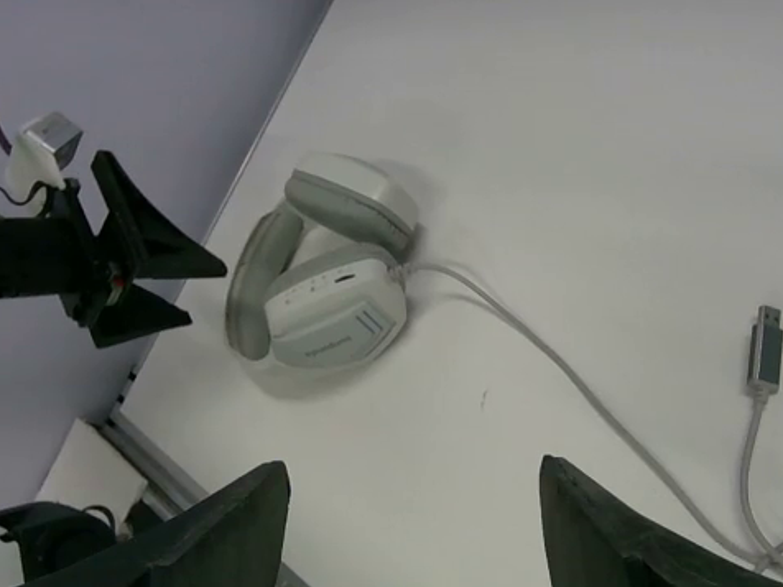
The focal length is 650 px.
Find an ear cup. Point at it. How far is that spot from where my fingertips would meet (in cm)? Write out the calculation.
Where the fingertips would meet: at (412, 474), depth: about 14.9 cm
Ear cup: at (331, 204), depth: about 48.1 cm
Forward = object depth - fingertip depth = 48.1 - 14.9 = 33.2 cm
Right of the fingertips: about -7.2 cm
Down from the fingertips: about -15.6 cm
Straight-line distance = sqrt(forward^2 + right^2 + down^2) = sqrt(33.2^2 + (-7.2)^2 + (-15.6)^2) = 37.4 cm
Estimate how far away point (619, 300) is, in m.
0.420
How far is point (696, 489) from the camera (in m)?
0.360
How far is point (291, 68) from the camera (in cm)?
76.3
